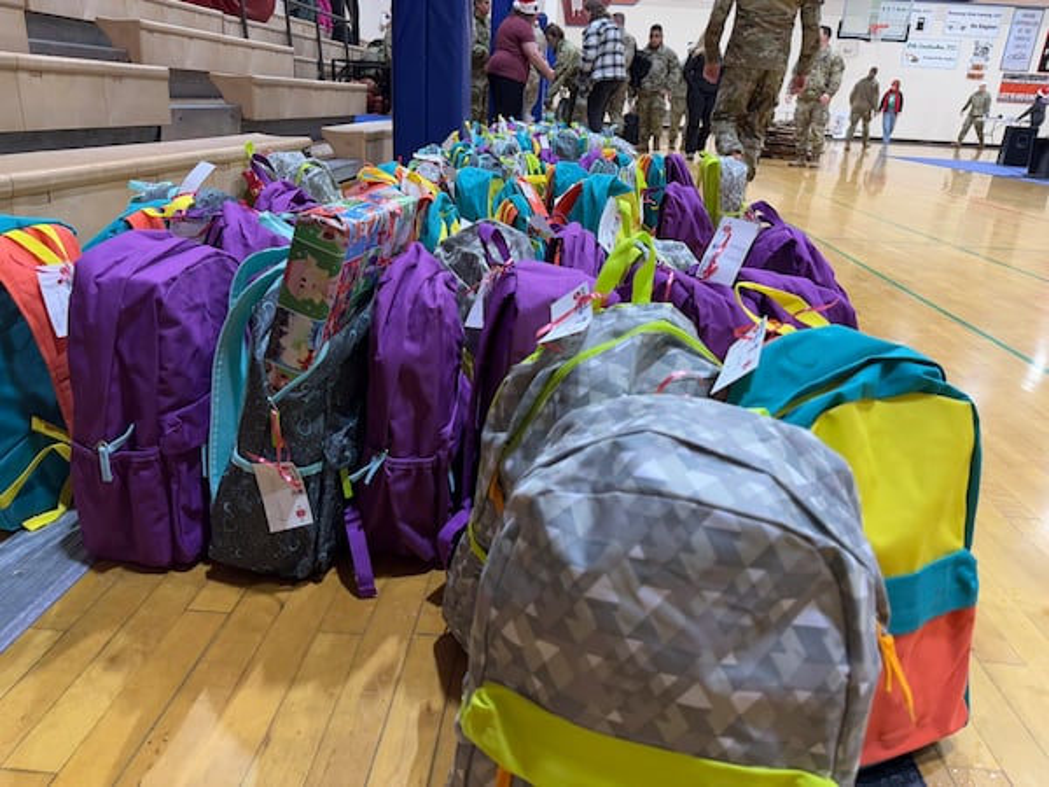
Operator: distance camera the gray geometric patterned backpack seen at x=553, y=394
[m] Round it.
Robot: 1.1
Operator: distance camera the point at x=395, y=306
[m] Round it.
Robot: 1.4
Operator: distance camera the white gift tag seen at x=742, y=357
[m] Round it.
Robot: 1.1
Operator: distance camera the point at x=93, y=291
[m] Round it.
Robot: 1.4
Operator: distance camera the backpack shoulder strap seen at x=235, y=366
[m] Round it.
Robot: 1.4
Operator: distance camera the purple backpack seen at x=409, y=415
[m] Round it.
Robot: 1.4
